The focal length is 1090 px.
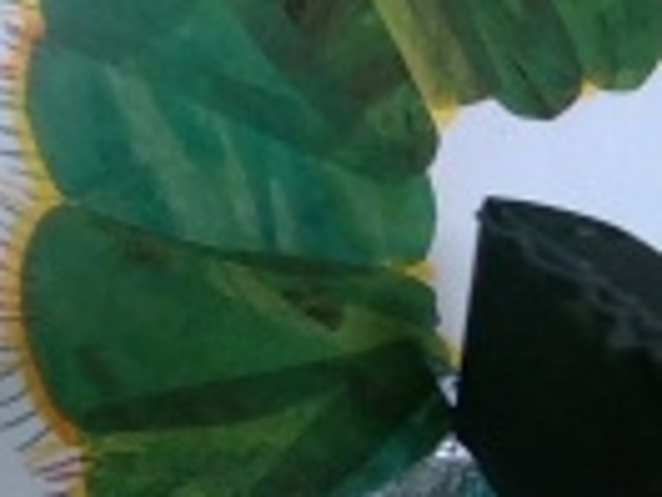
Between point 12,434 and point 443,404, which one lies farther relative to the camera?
point 443,404

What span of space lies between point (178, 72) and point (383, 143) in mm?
21

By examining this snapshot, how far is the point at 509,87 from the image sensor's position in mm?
113

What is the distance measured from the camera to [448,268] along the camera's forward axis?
4.08 inches

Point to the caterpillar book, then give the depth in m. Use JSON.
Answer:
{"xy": [383, 163], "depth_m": 0.100}

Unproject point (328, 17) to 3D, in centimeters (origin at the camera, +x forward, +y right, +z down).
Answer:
(10.0, -0.1, -2.0)

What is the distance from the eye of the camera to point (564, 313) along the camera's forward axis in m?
0.09

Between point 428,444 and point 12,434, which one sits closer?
point 12,434

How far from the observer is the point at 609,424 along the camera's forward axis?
8.2 cm

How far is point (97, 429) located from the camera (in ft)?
0.27

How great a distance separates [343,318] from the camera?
9.5cm

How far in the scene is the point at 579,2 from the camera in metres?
0.12

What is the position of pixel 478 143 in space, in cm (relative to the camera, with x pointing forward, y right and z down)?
(10.9, 1.3, -1.0)

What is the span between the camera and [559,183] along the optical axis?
117 millimetres

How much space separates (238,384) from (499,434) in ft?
0.07

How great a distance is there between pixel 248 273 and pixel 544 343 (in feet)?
0.07
